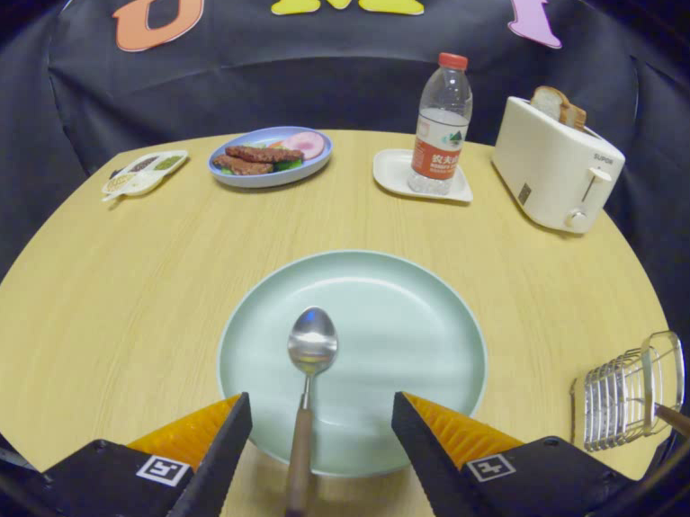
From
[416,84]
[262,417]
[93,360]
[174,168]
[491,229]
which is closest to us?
[262,417]

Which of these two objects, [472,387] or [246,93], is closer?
[472,387]

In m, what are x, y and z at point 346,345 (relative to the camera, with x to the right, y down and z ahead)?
(0.002, 0.080, 0.223)

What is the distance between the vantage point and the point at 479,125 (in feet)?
1.979

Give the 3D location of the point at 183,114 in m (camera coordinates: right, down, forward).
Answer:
(-0.410, -0.447, 0.584)

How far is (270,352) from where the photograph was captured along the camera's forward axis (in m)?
0.214

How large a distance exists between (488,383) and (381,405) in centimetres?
9.4

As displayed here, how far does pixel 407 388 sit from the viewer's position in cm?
19.5

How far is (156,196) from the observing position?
40.3cm

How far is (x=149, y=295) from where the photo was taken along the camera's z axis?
260 mm

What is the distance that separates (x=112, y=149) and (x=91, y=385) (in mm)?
849

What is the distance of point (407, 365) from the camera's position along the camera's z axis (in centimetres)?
21.0

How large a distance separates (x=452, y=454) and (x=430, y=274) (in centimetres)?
18.9

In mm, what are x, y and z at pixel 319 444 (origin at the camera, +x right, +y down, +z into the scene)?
(-15, 147, 160)

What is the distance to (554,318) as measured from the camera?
0.242m

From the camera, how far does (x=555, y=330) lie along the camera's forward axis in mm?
231

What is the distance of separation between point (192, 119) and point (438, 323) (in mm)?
772

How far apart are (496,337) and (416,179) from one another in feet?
0.846

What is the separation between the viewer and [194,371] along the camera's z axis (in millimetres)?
202

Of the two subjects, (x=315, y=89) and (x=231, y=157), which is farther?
(x=315, y=89)

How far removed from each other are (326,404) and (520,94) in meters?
0.829

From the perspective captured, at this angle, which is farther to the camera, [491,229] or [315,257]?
[491,229]

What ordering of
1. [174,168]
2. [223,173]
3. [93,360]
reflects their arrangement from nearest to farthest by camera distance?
[93,360], [223,173], [174,168]
